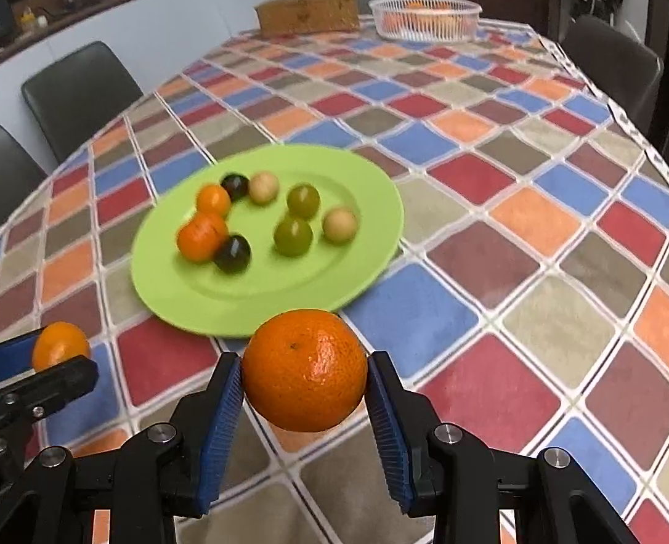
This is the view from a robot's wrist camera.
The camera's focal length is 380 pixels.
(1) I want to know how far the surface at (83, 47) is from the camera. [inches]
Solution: 33.1 in.
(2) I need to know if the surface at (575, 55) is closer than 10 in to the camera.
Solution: No.
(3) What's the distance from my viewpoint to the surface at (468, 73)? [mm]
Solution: 530 mm.
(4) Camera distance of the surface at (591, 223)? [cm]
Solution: 27.8 cm.
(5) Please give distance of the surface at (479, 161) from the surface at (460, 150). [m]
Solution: 0.028 m.
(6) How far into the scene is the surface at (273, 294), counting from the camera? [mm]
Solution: 252 mm.
